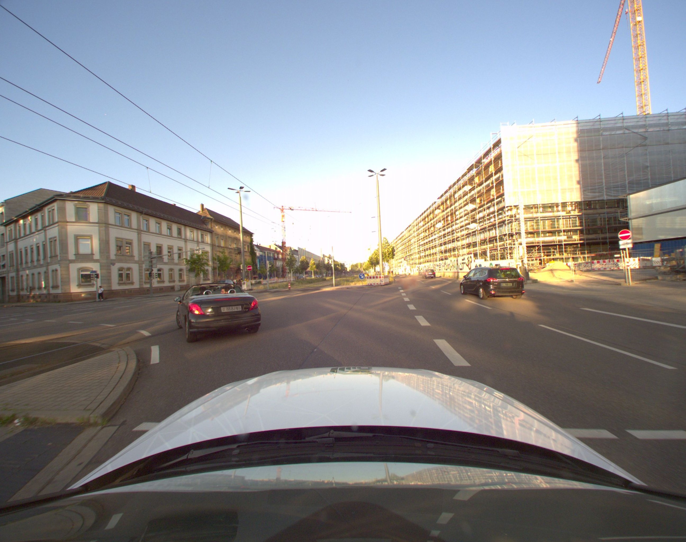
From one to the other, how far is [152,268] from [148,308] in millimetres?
29435

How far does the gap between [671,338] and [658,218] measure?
3461 centimetres

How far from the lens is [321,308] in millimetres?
11245

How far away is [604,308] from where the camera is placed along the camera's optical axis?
29.6ft

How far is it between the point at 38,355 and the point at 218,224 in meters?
59.0

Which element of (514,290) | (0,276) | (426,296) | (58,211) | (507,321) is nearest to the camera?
(507,321)

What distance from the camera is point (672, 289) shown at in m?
12.2

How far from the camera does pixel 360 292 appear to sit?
63.8 feet

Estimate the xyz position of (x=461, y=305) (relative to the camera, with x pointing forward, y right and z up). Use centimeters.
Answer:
(1066, 472, -147)

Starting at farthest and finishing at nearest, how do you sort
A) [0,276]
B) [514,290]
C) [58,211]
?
[0,276] → [58,211] → [514,290]

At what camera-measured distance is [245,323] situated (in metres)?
6.14

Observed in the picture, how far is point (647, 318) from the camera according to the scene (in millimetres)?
7297

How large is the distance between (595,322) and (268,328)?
9038mm

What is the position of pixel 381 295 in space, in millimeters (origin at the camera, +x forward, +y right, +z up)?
(16547, 2171, -1634)

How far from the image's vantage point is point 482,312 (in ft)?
29.0

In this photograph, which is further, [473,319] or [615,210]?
[615,210]

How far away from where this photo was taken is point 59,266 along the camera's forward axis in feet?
100

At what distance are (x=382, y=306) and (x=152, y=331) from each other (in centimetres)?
805

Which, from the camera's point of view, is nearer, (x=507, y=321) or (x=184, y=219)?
(x=507, y=321)

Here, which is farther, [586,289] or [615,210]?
[615,210]

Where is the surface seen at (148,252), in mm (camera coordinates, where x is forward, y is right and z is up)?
(33465, -25940, 2216)

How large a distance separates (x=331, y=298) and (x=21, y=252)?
2089 inches

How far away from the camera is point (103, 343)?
636 centimetres
